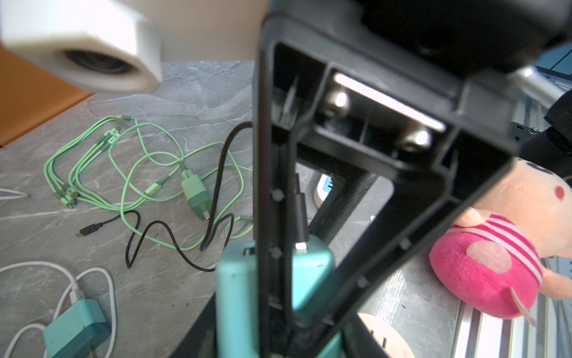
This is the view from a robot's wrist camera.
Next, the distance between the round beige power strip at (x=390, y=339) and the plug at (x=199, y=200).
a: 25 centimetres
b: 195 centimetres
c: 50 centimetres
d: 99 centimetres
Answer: a
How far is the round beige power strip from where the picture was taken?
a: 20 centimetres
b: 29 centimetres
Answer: a
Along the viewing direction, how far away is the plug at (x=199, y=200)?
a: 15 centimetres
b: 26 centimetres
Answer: b
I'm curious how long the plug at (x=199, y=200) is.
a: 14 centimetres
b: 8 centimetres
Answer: b
